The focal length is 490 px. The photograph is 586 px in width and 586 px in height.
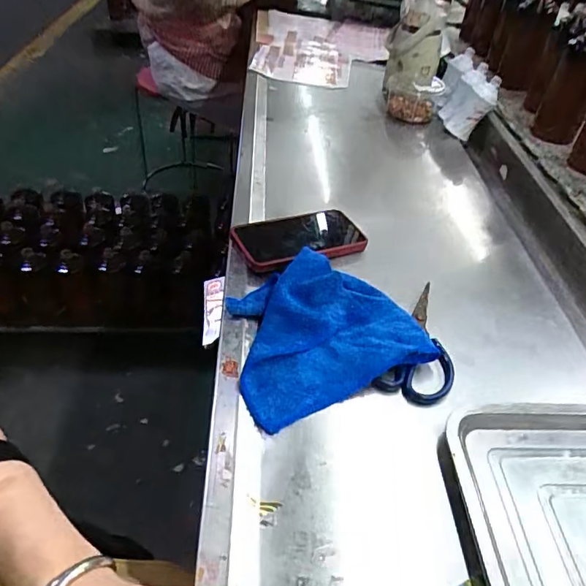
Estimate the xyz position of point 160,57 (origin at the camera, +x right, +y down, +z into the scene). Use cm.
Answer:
(-36.5, -64.8, 135.4)

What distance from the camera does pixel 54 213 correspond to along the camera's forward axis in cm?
127.1

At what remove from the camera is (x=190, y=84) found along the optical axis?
4.475ft

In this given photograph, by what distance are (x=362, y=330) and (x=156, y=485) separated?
0.780 meters

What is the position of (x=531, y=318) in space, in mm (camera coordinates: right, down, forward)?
(284, 30, 586)

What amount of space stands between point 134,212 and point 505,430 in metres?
1.136

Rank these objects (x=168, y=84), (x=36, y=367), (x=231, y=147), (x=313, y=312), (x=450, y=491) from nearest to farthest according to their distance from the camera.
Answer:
(x=450, y=491), (x=313, y=312), (x=36, y=367), (x=168, y=84), (x=231, y=147)

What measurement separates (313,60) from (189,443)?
96.9 cm

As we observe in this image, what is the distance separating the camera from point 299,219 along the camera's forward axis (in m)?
0.648

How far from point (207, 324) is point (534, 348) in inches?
20.03

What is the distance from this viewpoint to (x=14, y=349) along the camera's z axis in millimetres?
1207

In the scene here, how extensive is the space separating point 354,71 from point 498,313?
32.71 inches

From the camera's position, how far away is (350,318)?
527 millimetres

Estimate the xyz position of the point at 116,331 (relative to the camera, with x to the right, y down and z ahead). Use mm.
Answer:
(-469, 102, 1308)

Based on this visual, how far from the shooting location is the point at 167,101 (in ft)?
4.973

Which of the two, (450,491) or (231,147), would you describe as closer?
(450,491)

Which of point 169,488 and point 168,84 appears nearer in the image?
point 169,488

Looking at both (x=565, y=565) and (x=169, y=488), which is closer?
(x=565, y=565)

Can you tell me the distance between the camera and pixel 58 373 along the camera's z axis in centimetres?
120.8

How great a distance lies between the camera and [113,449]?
1.128m

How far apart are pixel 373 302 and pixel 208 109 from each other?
3.618 feet

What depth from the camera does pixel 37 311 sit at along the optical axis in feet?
4.182

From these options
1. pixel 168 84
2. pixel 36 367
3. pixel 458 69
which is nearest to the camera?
pixel 458 69
